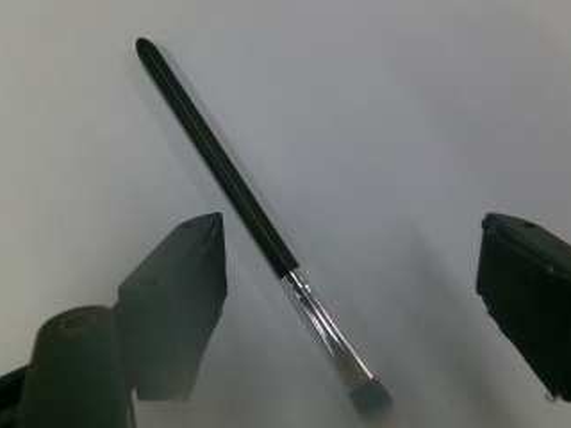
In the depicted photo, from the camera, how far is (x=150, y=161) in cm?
14.0

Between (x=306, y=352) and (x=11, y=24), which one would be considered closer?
(x=306, y=352)

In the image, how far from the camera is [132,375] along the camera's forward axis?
0.224 feet

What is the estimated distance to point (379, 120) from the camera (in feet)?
0.446

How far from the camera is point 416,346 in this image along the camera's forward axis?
12.0 centimetres

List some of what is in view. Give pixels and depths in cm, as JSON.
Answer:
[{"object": "black brush", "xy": [252, 222], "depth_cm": 12.7}]

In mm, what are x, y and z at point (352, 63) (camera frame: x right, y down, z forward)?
(25, -56, 141)

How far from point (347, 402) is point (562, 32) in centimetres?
15.4

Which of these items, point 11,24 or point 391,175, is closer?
point 391,175

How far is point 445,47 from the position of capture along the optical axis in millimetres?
140

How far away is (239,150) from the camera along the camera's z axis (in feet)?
0.452

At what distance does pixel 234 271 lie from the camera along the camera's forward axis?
130mm

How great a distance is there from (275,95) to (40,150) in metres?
0.085

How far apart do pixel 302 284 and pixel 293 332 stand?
15 millimetres

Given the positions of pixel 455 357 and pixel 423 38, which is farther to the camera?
pixel 423 38

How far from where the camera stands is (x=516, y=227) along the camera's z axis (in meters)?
0.080

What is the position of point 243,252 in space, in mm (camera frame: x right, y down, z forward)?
(-14, 13, 131)

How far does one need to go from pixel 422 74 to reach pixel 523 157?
47 millimetres
